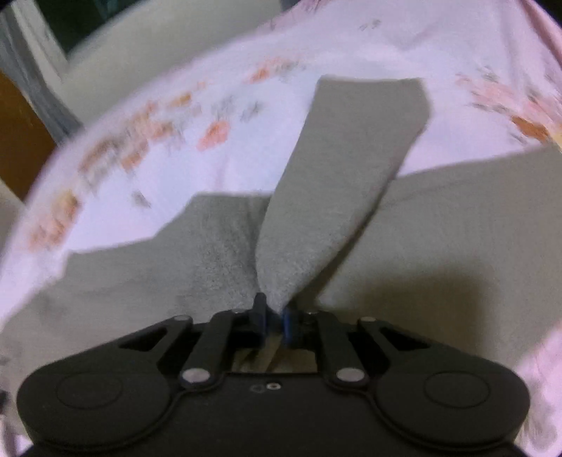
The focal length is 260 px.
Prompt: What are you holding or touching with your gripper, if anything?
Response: You are pinching a piece of grey fabric.

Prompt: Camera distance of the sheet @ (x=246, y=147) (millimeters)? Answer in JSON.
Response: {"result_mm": 292}

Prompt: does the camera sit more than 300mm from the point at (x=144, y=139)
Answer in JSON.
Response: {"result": true}

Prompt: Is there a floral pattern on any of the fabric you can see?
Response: Yes, on the pale pink fabric.

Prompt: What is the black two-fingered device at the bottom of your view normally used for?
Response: It is a gripper, used for grasping and moving objects.

